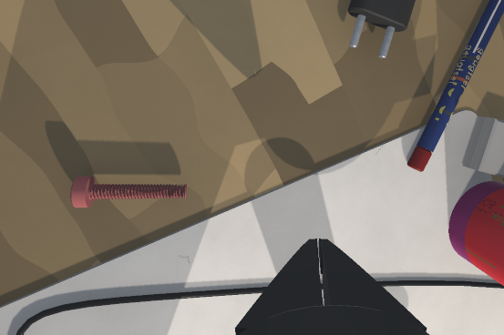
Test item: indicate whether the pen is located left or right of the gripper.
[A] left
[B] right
[B] right

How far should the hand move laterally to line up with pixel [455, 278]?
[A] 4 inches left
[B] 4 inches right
[B] 4 inches right

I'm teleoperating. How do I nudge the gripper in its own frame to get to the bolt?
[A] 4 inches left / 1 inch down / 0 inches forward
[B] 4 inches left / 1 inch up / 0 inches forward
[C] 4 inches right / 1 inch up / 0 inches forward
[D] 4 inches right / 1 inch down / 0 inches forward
[B] 4 inches left / 1 inch up / 0 inches forward

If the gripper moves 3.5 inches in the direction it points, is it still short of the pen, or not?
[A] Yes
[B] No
[B] No

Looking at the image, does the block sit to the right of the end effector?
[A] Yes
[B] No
[A] Yes

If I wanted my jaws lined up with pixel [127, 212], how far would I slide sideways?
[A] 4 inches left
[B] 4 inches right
[A] 4 inches left

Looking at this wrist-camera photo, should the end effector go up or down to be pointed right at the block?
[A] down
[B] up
[B] up

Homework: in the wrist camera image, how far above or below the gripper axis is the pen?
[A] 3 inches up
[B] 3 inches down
[A] 3 inches up

